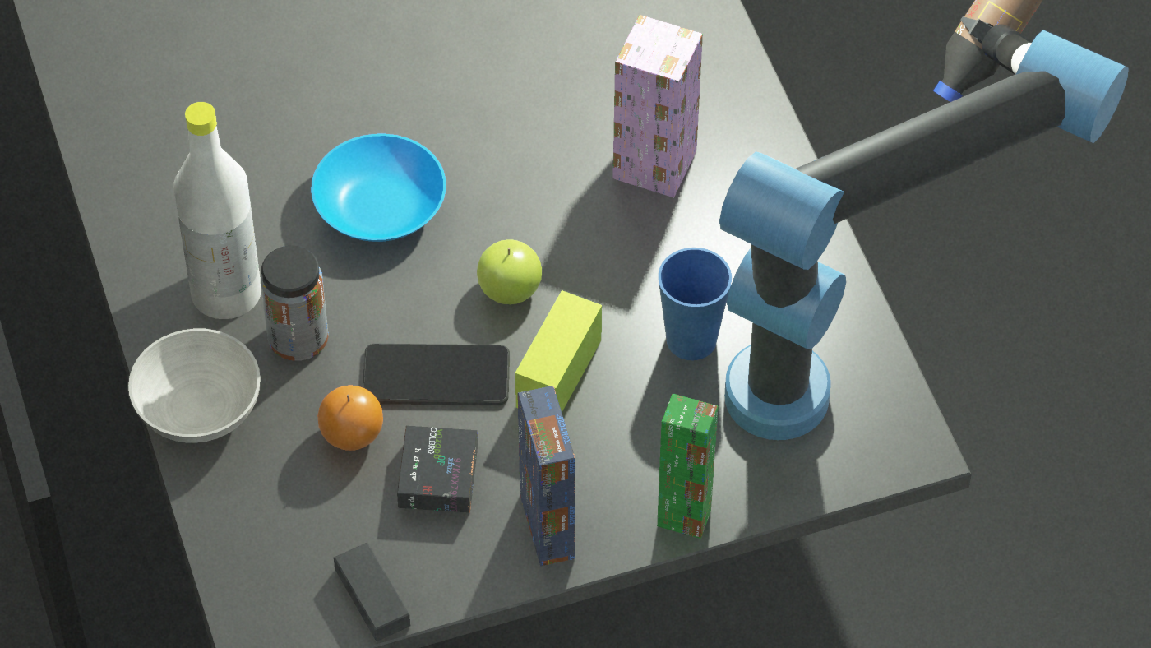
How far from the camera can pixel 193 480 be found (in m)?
3.32

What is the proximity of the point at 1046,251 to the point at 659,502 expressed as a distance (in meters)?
1.28

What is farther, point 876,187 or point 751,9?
point 751,9

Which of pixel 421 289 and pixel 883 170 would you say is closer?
pixel 883 170

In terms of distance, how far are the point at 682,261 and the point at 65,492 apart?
112.9 cm

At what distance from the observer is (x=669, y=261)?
3.35 m

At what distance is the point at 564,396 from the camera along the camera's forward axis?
3357mm

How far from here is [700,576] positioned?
406.9cm

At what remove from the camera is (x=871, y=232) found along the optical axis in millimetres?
4387

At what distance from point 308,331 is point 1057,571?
46.44 inches

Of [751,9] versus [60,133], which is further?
[751,9]

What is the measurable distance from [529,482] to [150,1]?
85.1 centimetres

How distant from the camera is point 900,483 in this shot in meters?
3.32

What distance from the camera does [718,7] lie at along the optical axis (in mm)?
3697

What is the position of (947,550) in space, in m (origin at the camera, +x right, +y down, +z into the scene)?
(0.474, 0.289, 4.092)

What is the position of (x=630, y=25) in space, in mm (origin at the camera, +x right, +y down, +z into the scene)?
(63, -342, 3681)

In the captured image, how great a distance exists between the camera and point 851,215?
309.4 centimetres
